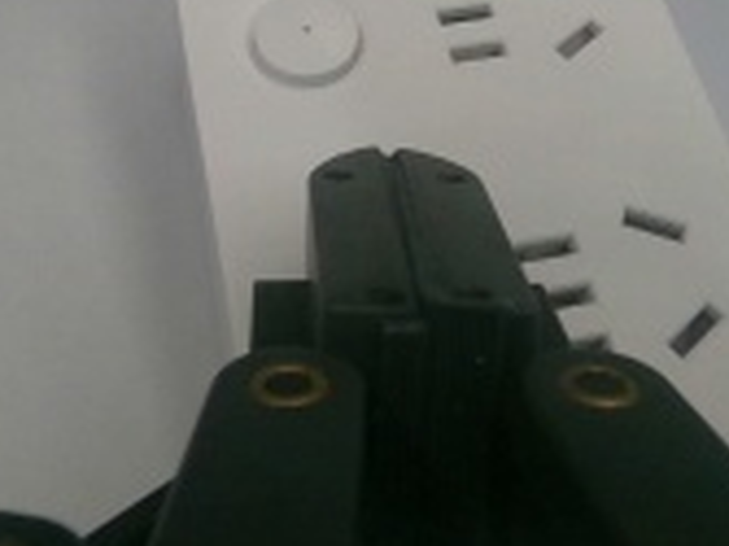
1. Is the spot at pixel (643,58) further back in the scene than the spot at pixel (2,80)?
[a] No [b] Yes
[a]
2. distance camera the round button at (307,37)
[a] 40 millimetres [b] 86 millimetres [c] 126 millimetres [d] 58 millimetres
[c]
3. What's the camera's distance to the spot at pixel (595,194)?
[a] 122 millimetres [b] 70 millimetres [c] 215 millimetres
[a]
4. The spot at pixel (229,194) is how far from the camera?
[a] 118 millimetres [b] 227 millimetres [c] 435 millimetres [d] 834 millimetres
[a]
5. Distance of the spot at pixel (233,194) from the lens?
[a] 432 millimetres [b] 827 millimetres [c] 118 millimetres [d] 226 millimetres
[c]
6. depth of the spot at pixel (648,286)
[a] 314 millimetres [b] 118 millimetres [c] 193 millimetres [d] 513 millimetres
[b]
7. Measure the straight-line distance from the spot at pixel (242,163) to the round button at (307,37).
20 millimetres
